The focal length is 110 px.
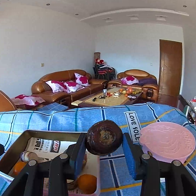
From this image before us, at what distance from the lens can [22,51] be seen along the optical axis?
1897mm

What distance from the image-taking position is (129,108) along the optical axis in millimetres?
324

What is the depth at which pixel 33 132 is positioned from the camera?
0.241m

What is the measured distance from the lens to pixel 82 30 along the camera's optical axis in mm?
3512

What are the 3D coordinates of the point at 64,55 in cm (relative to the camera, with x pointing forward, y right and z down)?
(307.2, -103.3, -132.0)

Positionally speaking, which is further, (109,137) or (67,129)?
(67,129)

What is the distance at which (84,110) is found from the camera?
0.322 meters

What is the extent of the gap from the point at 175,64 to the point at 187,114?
8.293ft

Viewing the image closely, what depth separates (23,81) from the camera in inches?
81.52

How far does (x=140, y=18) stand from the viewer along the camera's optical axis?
290.3cm

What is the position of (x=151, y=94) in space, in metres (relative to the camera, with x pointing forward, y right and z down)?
(2.789, 1.489, -0.136)

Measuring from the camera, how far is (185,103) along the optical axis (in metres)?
2.594

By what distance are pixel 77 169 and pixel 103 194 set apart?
5.06 inches

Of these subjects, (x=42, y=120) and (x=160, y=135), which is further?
(x=42, y=120)

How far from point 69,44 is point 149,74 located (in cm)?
286.8

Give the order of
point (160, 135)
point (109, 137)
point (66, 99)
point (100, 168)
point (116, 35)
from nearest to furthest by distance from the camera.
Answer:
point (109, 137)
point (160, 135)
point (100, 168)
point (66, 99)
point (116, 35)

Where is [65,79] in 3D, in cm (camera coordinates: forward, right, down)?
(280.5, -86.7, -51.5)

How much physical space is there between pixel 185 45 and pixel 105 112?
173.05 inches

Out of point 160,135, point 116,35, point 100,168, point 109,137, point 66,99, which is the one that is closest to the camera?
point 109,137

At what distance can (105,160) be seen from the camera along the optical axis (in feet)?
0.682

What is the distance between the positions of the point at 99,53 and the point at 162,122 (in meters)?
4.611

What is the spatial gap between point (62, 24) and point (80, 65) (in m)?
1.674

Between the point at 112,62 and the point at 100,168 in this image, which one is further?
the point at 112,62
